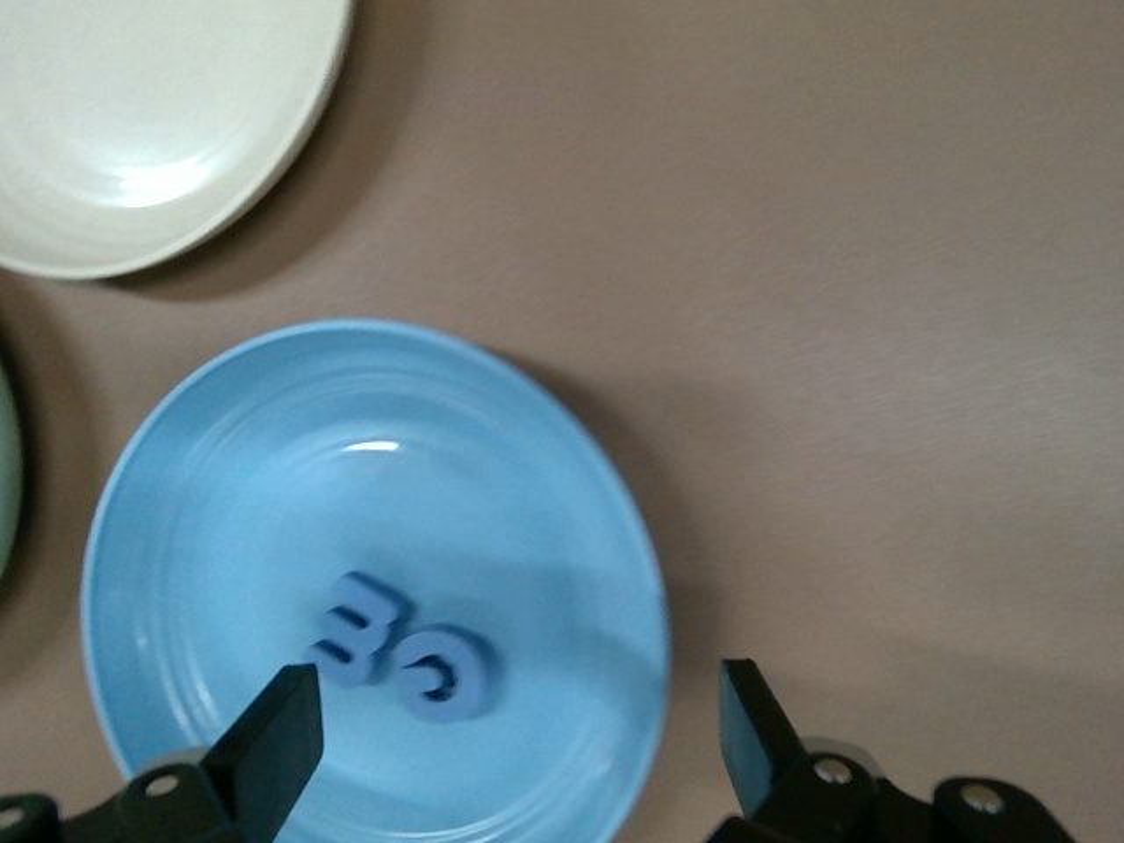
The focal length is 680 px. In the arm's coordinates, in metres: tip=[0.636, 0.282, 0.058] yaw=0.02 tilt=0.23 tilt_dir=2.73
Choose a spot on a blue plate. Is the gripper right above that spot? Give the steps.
Blue plate: at (341, 464)
Spot straight below the gripper: (567, 606)
Error right in the picture ≈ -0.079 m
Error up in the picture ≈ 0.045 m
Picture right, in the arm's axes = (cos(yaw), sin(yaw)) = (cos(0.02), sin(0.02)) = (1.000, 0.020)
Picture up, in the arm's axes = (-sin(yaw), cos(yaw)) = (-0.020, 1.000)
Move = error right × picture right + error up × picture up = -0.079 × (1.000, 0.020) + 0.045 × (-0.020, 1.000) = (-0.080, 0.043) m
New position = tip + move = (0.636, 0.282) + (-0.080, 0.043) = (0.556, 0.325) m
Length of the move = √((-0.080)² + 0.043²) = 0.091 m
Lined up (within 0.02 m)? 0.091 ≥ 0.02, so no
